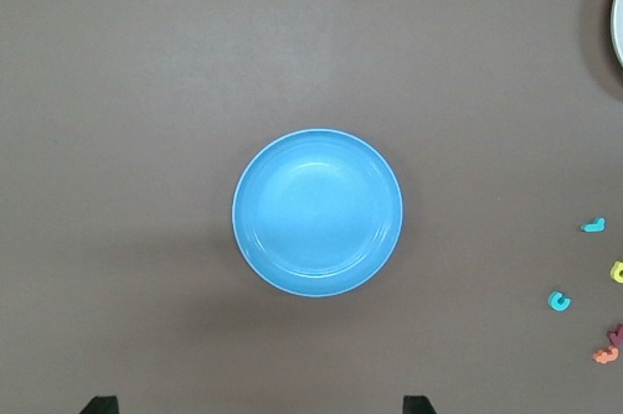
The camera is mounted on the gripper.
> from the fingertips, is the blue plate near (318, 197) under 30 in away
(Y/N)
Y
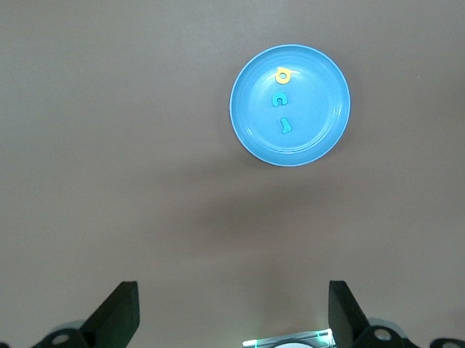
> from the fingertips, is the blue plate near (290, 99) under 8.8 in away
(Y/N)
N
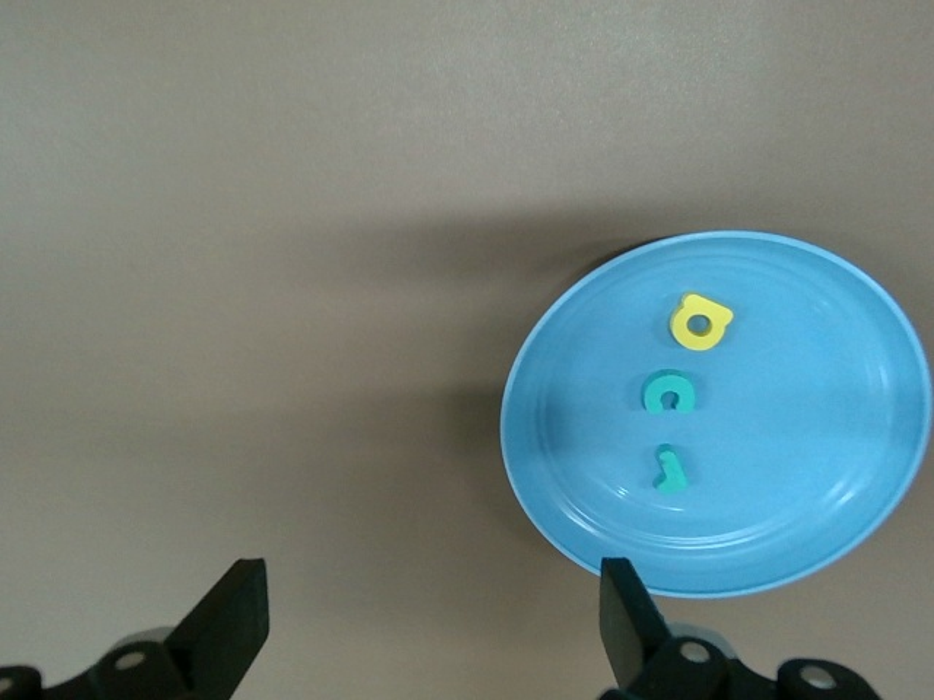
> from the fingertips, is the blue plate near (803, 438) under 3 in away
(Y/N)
N
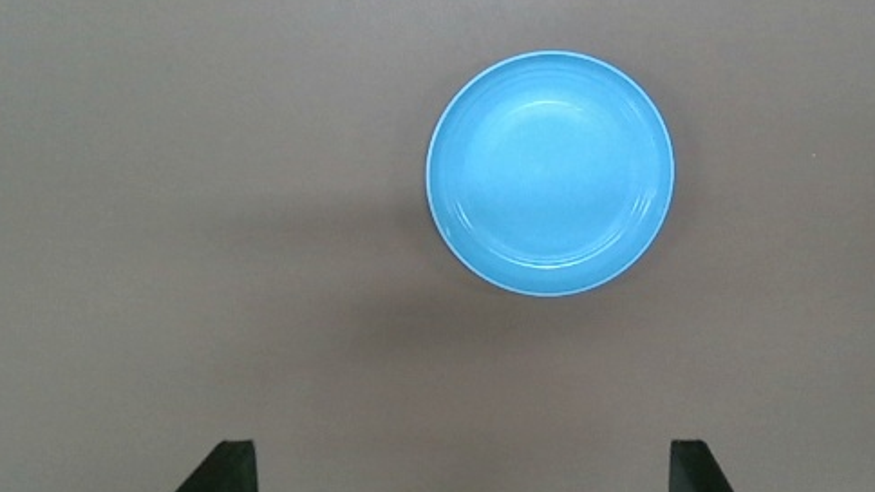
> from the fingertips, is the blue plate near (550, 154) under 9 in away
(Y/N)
N
